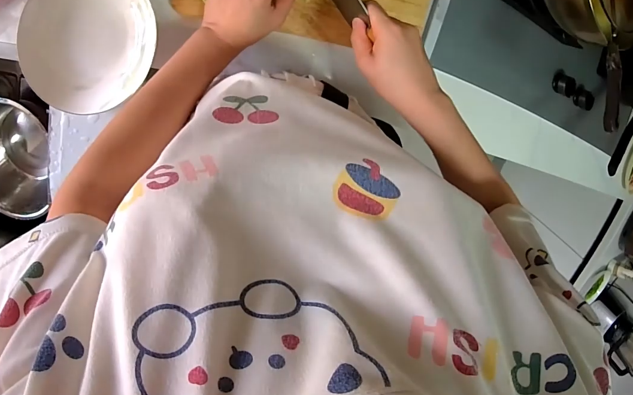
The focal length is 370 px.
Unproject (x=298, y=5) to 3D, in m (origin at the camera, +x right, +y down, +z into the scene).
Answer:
(-0.020, -0.245, 0.426)

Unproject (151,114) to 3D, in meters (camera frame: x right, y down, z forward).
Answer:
(-0.161, -0.080, 0.329)

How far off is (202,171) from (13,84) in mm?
676

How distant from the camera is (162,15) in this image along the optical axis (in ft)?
1.307

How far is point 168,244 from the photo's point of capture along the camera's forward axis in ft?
0.611

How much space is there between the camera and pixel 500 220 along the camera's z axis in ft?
1.054

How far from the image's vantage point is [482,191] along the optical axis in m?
0.357

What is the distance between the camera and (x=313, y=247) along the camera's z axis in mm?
222

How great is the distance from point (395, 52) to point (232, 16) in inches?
7.12

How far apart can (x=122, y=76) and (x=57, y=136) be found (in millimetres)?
154

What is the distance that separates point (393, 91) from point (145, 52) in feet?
0.984

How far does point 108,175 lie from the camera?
11.60 inches

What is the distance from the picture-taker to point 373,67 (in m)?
0.358

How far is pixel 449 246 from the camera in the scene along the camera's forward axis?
0.731ft

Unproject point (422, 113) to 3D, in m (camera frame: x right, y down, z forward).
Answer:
(0.108, -0.082, 0.353)

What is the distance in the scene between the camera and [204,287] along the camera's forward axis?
6.98 inches
